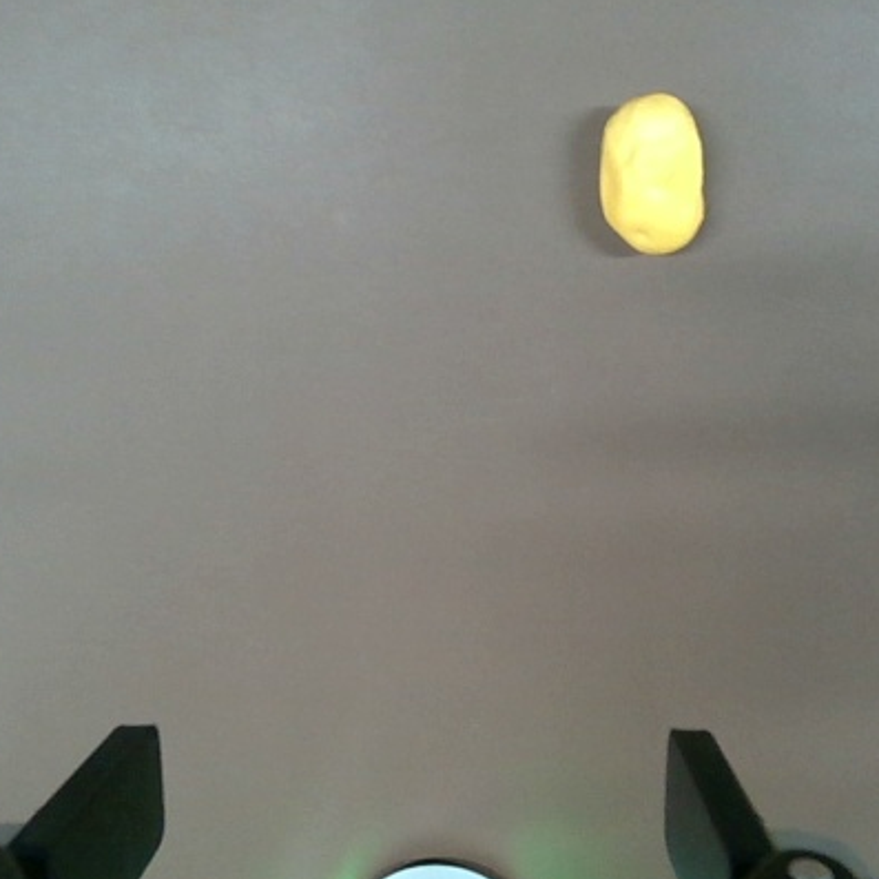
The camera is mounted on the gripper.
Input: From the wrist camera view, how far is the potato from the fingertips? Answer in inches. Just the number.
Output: 16
